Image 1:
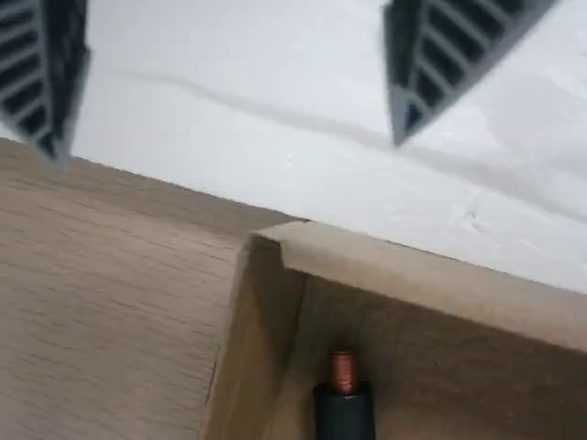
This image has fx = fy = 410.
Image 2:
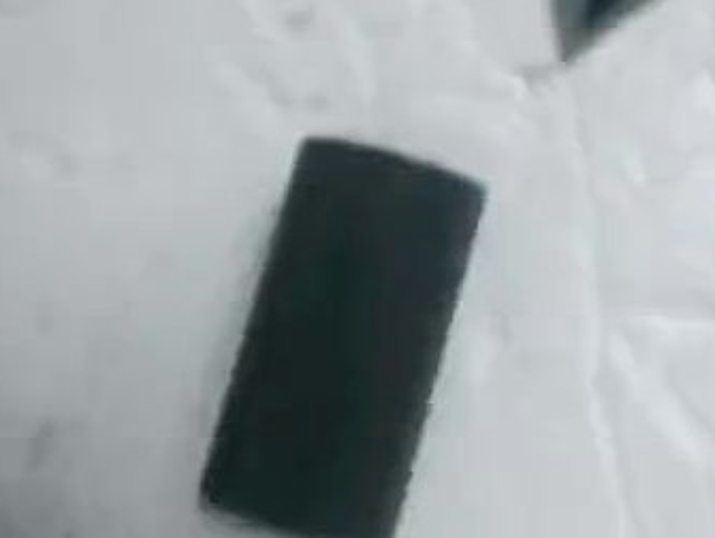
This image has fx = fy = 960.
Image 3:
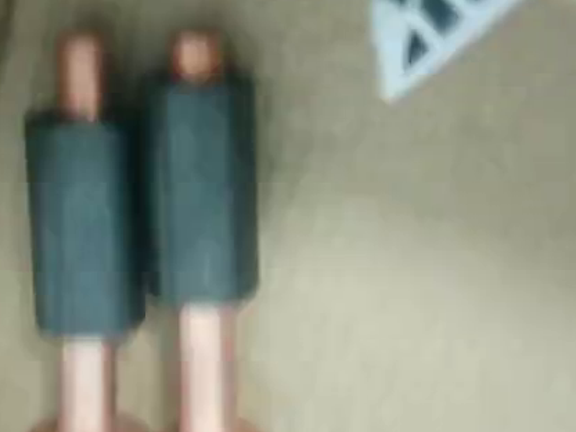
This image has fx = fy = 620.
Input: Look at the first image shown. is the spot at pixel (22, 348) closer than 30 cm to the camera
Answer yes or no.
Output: yes
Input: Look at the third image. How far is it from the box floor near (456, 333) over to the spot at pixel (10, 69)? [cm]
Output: 11.9 cm
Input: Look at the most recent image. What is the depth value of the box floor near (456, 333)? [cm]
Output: 14.6 cm
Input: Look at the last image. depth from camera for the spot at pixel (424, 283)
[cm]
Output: 14.6 cm
